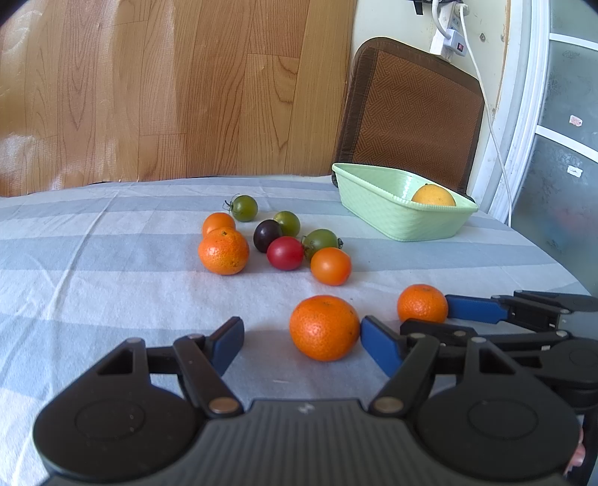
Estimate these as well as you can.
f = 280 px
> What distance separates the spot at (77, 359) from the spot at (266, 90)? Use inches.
17.9 inches
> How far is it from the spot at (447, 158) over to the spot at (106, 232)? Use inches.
25.9 inches
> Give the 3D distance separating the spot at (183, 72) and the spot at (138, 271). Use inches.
13.8 inches
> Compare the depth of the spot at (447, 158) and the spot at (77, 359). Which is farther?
the spot at (447, 158)
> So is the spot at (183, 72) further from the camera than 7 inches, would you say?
yes
